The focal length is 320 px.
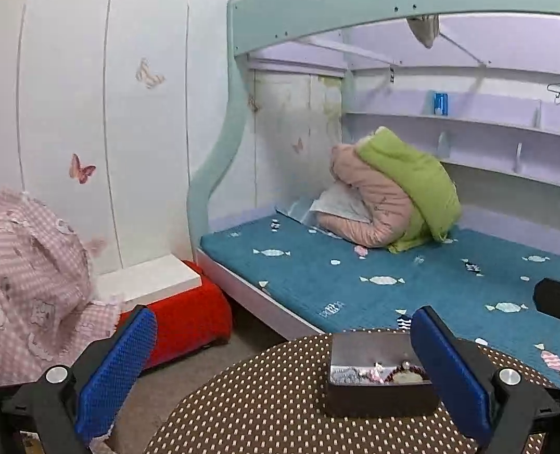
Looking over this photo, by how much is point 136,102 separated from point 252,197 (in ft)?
2.680

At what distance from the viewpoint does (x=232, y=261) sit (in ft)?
4.506

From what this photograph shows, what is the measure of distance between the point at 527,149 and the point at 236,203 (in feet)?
5.149

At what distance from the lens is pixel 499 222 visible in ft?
4.726

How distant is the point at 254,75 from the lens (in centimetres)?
155.7

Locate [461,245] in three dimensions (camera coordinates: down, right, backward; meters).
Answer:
(0.100, 0.910, -1.415)

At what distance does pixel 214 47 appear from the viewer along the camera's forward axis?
1.372 metres

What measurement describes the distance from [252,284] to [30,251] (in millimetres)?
821

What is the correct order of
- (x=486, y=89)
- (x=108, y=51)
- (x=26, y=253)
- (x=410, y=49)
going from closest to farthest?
(x=26, y=253)
(x=108, y=51)
(x=486, y=89)
(x=410, y=49)

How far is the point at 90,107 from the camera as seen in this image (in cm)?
110.4

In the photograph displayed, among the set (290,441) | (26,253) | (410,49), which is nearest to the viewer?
(290,441)

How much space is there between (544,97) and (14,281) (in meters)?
2.148

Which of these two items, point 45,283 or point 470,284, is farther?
point 470,284

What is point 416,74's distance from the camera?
161.0cm

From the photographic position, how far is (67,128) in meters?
1.063

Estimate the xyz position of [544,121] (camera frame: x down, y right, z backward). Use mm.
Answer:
(-509, 1305, -1103)

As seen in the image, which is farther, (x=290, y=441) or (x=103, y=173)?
(x=103, y=173)

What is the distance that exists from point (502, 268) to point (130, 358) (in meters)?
1.499

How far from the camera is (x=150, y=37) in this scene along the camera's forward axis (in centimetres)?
116.4

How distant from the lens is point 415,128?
5.525ft

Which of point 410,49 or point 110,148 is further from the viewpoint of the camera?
point 410,49

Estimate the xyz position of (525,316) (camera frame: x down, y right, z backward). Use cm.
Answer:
(31.8, 84.4, -82.9)

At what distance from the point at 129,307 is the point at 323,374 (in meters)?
0.975
